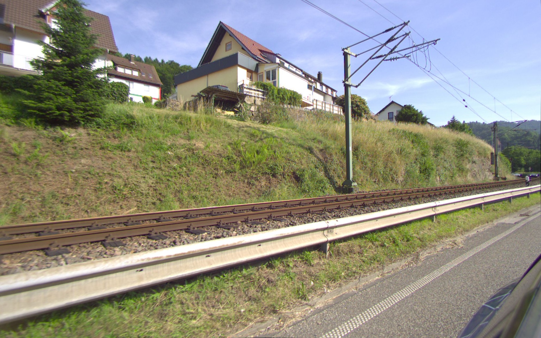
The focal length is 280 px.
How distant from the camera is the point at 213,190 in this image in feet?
37.2

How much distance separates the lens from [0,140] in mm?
9722

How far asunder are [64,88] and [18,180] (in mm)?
4313

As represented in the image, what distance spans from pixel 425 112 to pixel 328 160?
41464mm

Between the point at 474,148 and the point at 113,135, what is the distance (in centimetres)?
3556

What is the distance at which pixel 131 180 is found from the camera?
10.1 m

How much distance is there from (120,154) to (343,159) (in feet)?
38.5

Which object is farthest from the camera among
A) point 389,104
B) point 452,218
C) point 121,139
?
point 389,104

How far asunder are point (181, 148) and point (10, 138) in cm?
604

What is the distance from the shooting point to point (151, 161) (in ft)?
38.7

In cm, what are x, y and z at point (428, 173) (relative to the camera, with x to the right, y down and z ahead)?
(1255, 61, 2165)

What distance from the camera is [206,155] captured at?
1314 cm

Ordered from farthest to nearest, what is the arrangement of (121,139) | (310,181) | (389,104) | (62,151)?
1. (389,104)
2. (310,181)
3. (121,139)
4. (62,151)

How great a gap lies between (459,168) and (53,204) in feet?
106

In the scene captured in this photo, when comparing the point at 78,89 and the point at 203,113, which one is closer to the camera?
the point at 78,89

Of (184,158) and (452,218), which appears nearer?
(452,218)

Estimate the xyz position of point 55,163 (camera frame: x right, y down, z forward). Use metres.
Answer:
(-7.31, -0.07, 9.69)

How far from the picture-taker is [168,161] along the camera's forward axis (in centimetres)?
1216

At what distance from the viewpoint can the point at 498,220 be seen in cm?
808

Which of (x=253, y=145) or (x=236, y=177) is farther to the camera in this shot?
(x=253, y=145)

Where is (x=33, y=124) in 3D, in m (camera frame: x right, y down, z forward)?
(-8.93, -1.52, 10.69)

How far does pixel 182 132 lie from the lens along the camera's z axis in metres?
14.4

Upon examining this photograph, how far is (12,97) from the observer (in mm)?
11937
